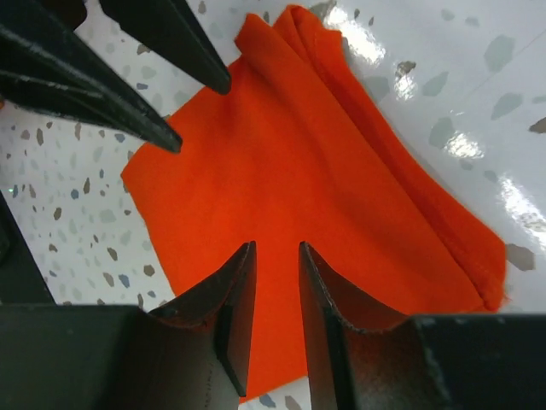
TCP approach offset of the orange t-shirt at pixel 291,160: 0.09 meters.
